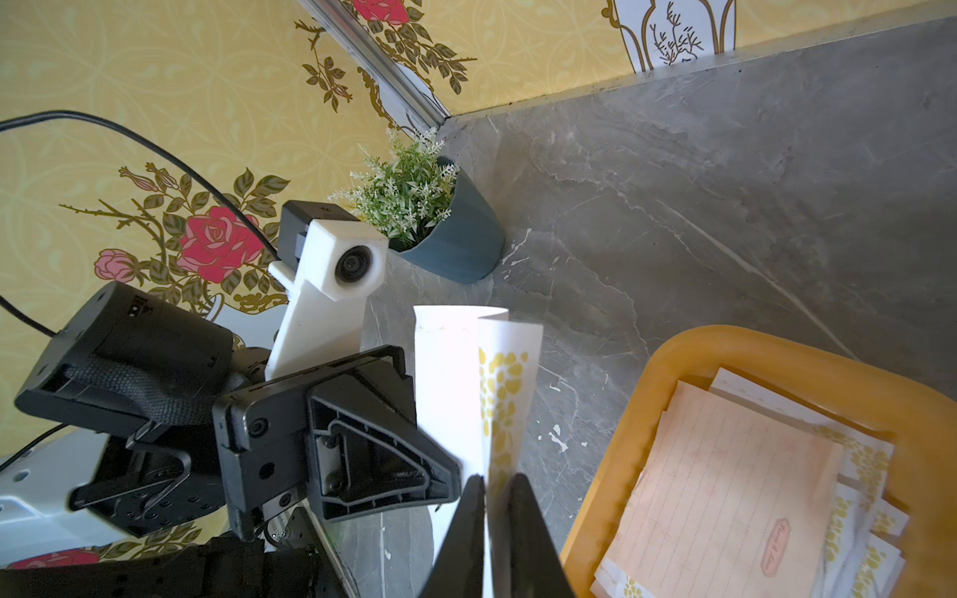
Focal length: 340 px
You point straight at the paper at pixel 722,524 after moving 149 mm to the right and 129 mm down.
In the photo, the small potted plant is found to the left of the gripper.
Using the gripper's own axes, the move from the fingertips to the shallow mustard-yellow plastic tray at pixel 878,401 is 223 mm to the right, 47 mm down and 88 mm forward.
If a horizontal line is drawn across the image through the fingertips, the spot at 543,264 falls above it.
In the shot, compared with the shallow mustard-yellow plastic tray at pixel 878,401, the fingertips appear lower.
